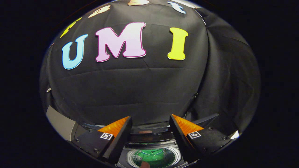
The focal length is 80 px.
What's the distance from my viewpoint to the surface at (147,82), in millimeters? 611 mm
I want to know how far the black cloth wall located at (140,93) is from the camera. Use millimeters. 645 mm
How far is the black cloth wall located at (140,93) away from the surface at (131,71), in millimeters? 230 mm
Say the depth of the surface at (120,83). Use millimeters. 568 mm
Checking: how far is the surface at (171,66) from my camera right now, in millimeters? 585 mm
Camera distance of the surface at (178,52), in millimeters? 533 mm
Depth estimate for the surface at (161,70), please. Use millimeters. 584 mm
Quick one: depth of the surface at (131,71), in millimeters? 540 mm
